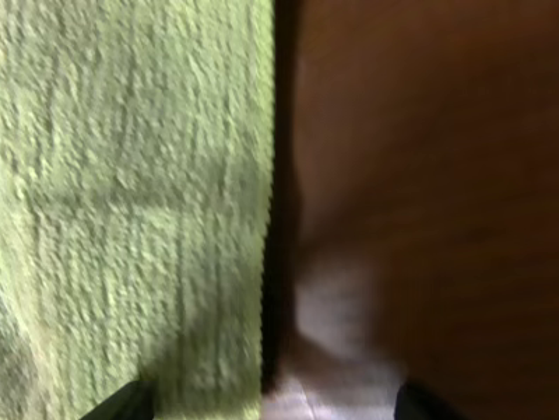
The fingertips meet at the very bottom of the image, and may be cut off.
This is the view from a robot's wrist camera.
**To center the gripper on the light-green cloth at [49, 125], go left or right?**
Aligning the TCP with the light-green cloth requires a shift to the left.

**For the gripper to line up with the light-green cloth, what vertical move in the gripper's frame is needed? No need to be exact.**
Aligning the fingers with the light-green cloth, as seen in the wrist camera, takes a vertical move of 5 cm up.

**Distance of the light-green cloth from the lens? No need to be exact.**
The z-distance from the camera to the light-green cloth is 11 cm.

